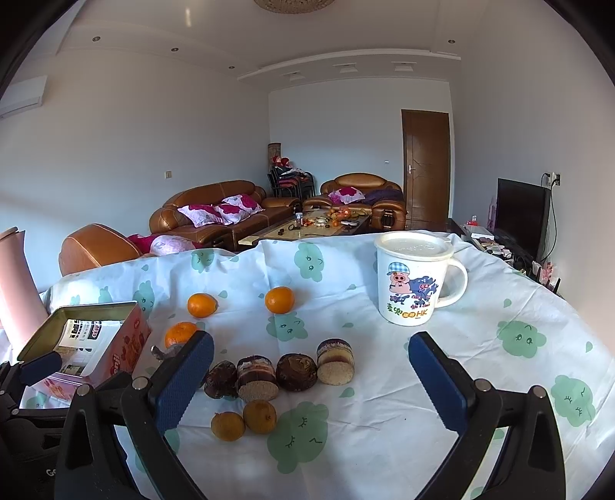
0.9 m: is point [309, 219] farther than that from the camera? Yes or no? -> yes
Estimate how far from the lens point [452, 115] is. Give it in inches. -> around 120.7 in
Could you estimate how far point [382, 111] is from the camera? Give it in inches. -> around 137.0 in
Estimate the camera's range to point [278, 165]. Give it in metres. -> around 4.058 m
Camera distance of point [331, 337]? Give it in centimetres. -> around 25.6 cm
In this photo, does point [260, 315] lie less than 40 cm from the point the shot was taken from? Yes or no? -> yes
